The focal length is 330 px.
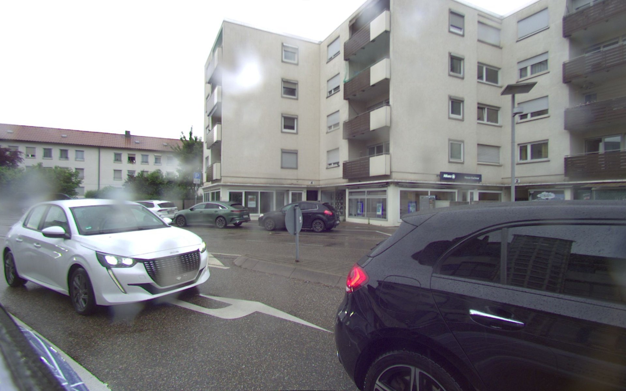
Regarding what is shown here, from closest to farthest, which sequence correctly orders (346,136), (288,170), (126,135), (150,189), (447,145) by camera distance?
(447,145)
(346,136)
(288,170)
(150,189)
(126,135)

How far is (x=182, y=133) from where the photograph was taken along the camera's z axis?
37.8 m

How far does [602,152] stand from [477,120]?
282 inches

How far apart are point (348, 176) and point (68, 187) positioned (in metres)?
28.7

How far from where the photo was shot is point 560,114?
19996 millimetres

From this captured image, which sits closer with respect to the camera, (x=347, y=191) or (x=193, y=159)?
(x=347, y=191)

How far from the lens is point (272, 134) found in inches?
995

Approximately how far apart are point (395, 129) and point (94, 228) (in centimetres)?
1689

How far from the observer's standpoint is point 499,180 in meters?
23.1

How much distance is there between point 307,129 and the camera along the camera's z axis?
26.7 meters

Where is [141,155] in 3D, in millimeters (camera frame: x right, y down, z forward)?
(-26902, -6167, 52575)

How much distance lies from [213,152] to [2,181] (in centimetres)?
2125

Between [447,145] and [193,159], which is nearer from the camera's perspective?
[447,145]

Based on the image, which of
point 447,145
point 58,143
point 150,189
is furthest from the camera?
point 58,143

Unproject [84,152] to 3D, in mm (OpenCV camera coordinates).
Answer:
(-33566, -6097, 48906)

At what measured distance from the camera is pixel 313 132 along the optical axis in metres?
26.9

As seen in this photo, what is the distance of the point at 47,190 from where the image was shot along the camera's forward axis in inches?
1238

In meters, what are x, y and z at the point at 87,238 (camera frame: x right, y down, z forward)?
(-2.87, 0.55, 4.24)

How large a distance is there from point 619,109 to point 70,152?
197 feet

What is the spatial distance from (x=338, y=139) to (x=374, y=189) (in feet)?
18.7

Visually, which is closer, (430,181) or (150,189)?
(430,181)

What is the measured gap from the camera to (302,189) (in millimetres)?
26292

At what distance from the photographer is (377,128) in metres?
19.5
